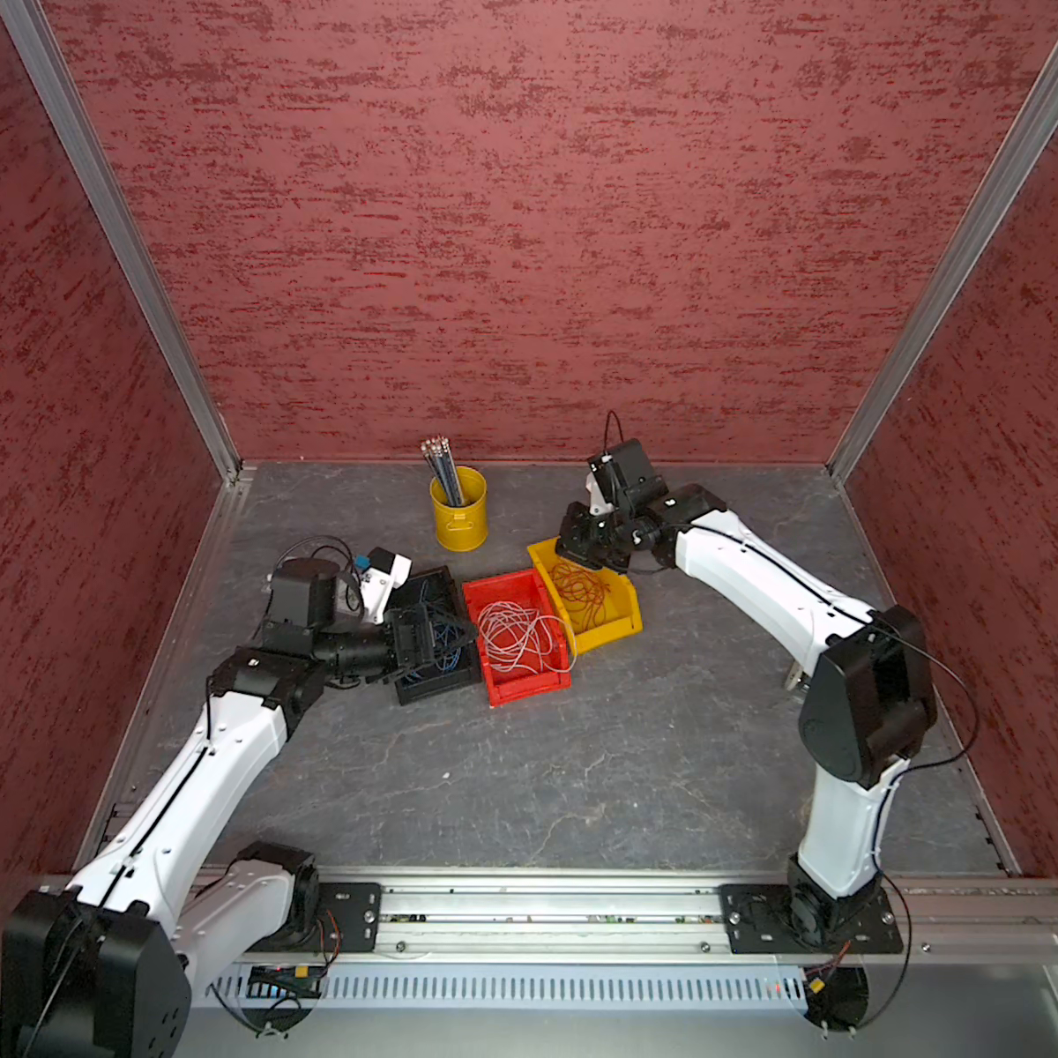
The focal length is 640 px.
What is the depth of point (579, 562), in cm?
81.4
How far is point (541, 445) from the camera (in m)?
1.238
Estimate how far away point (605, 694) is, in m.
0.945
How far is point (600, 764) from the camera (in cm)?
87.9
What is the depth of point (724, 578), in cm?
59.9
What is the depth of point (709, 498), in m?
0.656
